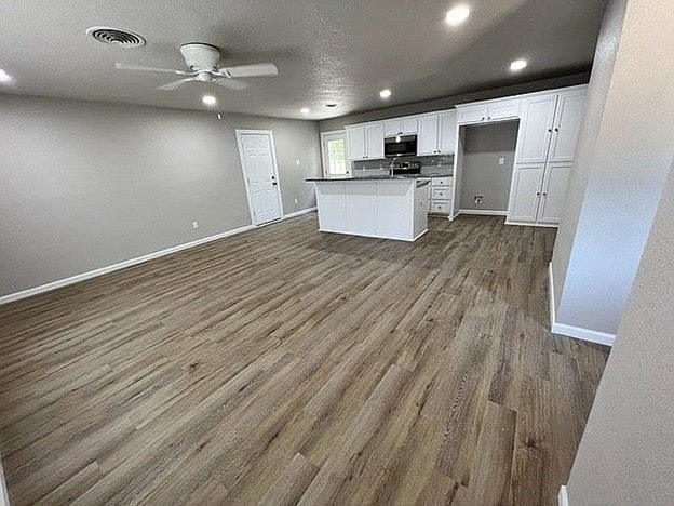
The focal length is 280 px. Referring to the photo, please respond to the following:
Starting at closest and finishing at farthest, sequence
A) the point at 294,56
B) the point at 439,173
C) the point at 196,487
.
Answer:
the point at 196,487
the point at 294,56
the point at 439,173

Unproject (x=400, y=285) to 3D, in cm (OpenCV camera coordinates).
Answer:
(73, 38, 319)

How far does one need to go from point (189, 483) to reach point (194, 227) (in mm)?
4936

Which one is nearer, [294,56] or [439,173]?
[294,56]

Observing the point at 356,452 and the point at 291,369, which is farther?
the point at 291,369

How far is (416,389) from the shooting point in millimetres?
1792

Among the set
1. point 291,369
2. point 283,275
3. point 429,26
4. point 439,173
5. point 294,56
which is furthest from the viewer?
point 439,173

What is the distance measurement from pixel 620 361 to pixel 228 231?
6268 millimetres

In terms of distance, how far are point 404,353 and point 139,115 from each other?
213 inches

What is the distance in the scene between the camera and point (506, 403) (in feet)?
5.41

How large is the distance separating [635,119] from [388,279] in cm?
236

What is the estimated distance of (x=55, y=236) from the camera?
3.91 m

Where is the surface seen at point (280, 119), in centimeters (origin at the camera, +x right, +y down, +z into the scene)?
(-143, -335, 694)

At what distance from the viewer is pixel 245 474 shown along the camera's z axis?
1384 mm

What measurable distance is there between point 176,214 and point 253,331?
3.76m

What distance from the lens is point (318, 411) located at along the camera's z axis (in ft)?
5.55

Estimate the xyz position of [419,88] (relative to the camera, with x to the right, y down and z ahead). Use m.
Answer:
(1.45, -2.88, 4.83)

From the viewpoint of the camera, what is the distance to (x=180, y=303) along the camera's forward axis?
3207 mm

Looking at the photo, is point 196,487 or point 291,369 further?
point 291,369

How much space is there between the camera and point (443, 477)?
4.28ft

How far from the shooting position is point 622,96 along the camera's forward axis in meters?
1.63

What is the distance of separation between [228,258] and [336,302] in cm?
250

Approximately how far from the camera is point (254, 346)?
2.34m
